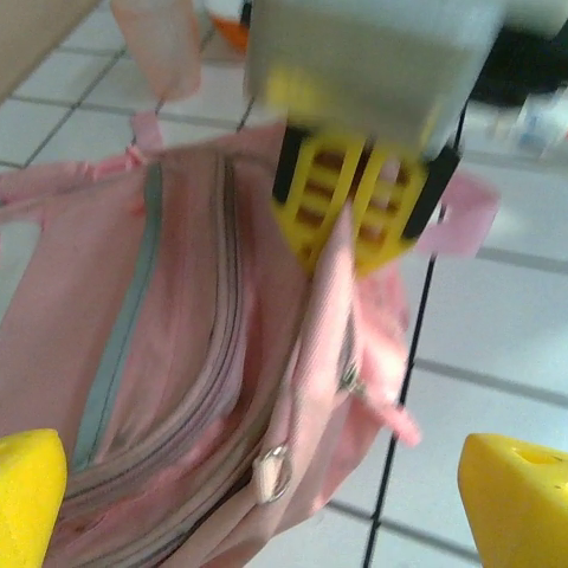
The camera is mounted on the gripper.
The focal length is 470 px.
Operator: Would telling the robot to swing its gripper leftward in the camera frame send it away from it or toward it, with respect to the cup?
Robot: Toward it
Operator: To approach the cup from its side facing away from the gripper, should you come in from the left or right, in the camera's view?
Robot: Left
